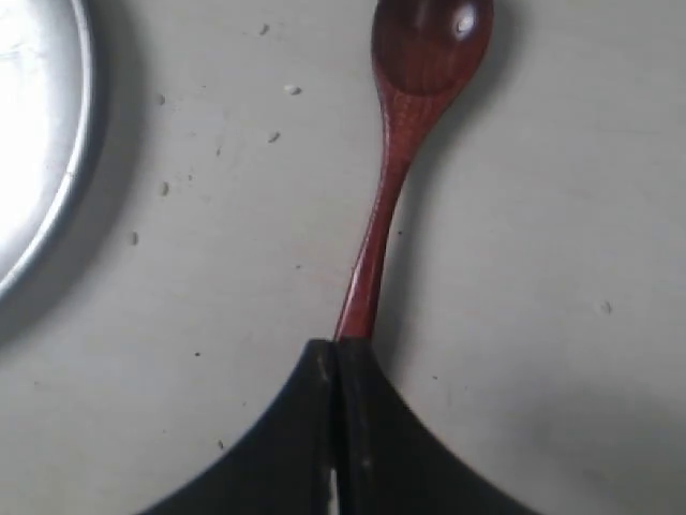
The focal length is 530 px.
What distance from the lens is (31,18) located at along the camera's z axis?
0.192 m

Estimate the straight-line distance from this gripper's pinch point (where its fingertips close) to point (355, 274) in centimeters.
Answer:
5.9

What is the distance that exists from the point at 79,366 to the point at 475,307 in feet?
0.460

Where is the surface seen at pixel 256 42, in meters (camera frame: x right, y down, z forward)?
(-0.031, -0.071, 0.196)

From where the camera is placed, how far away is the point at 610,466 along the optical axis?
0.176 meters

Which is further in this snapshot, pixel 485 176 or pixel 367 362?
pixel 485 176

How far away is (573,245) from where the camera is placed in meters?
0.183

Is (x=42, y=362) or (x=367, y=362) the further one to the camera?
(x=42, y=362)

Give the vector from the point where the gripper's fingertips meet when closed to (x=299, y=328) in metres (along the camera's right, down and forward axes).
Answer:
(-0.014, 0.001, 0.065)

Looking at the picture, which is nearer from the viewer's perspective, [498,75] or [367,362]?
[367,362]

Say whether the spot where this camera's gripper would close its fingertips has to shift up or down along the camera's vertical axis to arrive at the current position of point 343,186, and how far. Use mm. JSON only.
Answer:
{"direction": "up", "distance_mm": 50}

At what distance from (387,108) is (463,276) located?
0.063 metres

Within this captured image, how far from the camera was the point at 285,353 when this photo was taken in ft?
0.606

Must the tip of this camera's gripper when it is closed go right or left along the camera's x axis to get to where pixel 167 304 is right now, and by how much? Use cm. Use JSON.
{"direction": "left", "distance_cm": 6.1}

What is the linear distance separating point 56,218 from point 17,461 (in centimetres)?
8.7

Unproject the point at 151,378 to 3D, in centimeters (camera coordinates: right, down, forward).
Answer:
(-6.7, 5.0, 18.7)

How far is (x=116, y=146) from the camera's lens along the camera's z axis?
195mm

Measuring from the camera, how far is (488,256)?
0.603 feet

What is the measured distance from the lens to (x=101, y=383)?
18.7 cm

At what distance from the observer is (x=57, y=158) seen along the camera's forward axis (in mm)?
186

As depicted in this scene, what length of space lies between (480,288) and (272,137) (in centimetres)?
9.1

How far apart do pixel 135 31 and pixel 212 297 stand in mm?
103

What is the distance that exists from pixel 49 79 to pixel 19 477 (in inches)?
5.53

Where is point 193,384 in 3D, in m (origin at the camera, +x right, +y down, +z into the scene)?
(-0.052, 0.052, 0.185)

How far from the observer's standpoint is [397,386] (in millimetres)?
182
